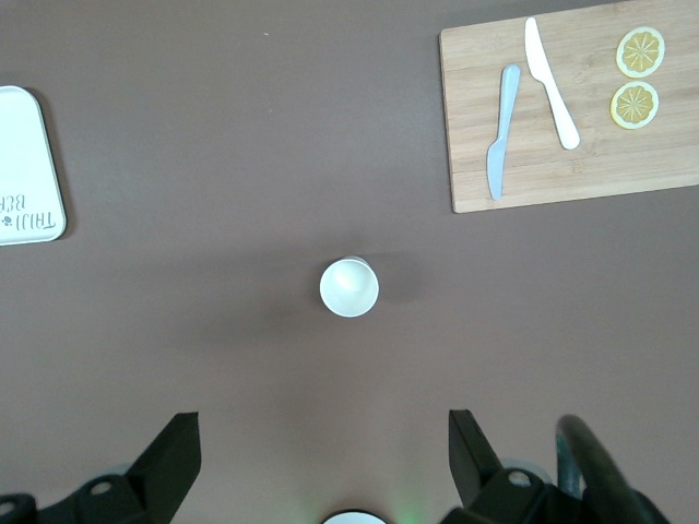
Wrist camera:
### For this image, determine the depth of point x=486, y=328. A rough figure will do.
25 inches

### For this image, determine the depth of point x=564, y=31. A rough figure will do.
21 inches

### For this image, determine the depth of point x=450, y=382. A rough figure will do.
26 inches

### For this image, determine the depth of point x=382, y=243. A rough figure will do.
24 inches

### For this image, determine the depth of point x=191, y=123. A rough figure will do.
23 inches

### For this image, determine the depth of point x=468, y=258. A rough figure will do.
24 inches

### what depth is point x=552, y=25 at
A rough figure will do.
21 inches

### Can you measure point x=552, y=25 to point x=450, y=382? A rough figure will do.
20 inches

